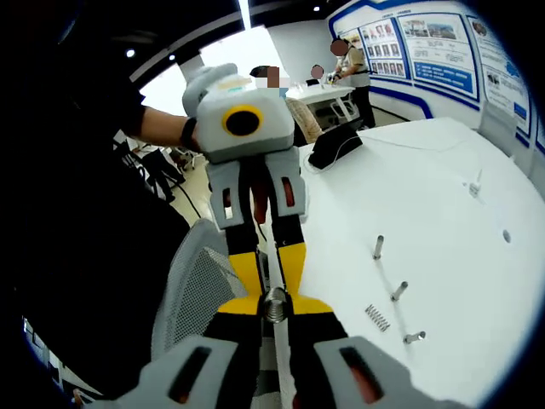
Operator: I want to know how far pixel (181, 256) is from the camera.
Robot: roughly 9.6 inches
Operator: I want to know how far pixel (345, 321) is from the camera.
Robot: roughly 9.0 inches
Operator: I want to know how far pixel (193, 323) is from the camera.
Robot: roughly 8.4 inches
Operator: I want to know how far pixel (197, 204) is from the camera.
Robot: roughly 89.7 inches
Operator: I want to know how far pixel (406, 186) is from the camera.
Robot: roughly 14.7 inches
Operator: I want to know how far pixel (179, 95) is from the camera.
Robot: roughly 122.4 inches
